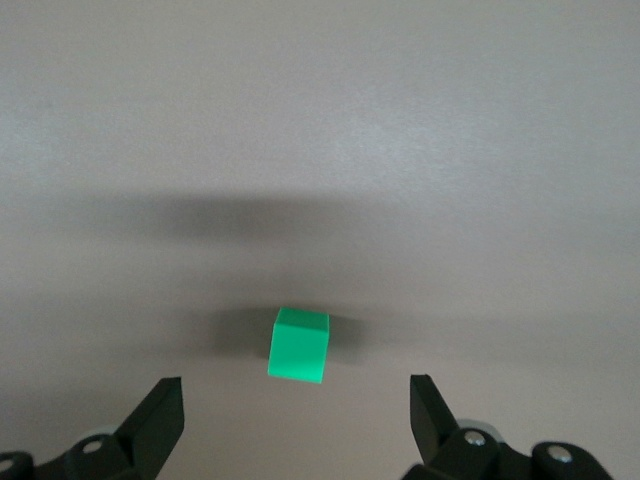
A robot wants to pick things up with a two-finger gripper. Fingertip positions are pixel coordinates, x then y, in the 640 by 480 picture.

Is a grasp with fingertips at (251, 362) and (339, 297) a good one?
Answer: Yes

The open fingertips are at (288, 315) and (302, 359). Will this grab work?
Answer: No

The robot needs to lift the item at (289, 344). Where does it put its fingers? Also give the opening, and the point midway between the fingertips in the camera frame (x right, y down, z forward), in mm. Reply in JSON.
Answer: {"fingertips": [[259, 331], [341, 344]], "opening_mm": 58, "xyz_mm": [-15, 67, 270]}

